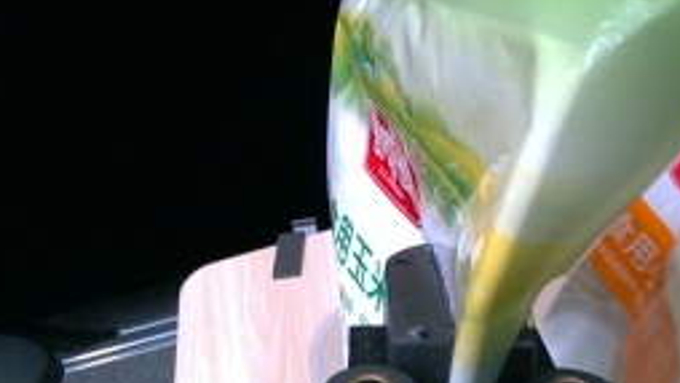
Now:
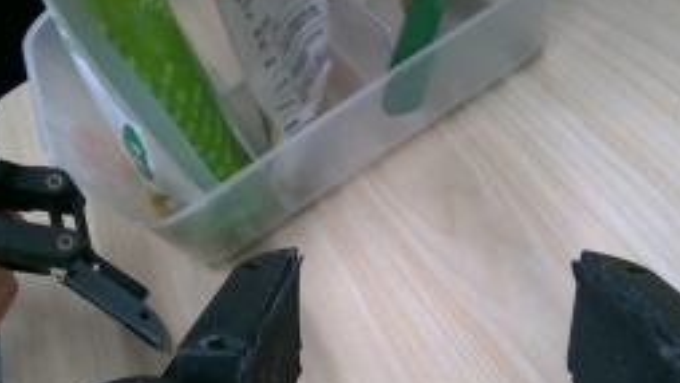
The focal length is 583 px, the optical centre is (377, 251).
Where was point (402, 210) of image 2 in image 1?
out of view
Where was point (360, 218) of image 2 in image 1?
out of view
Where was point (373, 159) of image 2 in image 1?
out of view
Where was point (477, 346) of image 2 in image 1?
out of view
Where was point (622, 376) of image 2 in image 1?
on the gripper
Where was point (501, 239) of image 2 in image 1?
out of view
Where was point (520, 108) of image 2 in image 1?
out of view
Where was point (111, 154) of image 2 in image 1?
out of view
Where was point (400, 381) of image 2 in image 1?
out of view
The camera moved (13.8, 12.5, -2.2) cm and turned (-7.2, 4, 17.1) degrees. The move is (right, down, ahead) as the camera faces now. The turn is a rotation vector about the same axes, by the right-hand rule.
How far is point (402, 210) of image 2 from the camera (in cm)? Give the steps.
In image 1: out of view, so can't triangulate
Depth by eye ≈ 27.9 cm
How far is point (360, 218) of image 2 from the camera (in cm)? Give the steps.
In image 1: out of view, so can't triangulate
Depth by eye ≈ 28.6 cm
